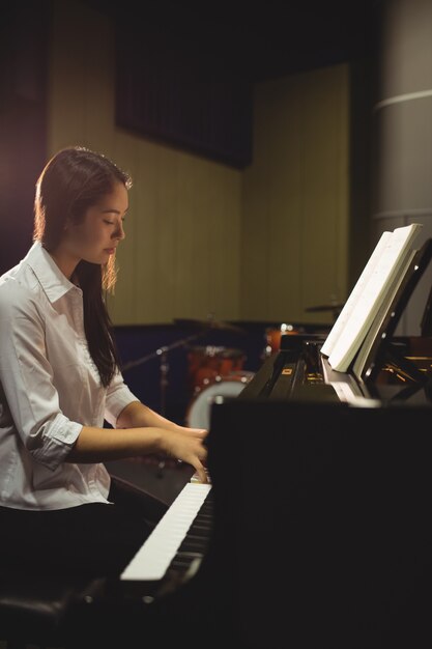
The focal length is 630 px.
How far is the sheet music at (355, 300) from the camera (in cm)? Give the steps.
Opposite edges: (389, 231), (323, 355)
True size ≈ 39.1 cm
Size in the image = √((389 - 323)² + (355 - 231)²) = 140 px
Depth = focal length × true size / size in the image = 630 × 39.1 / 140 = 175.9 cm
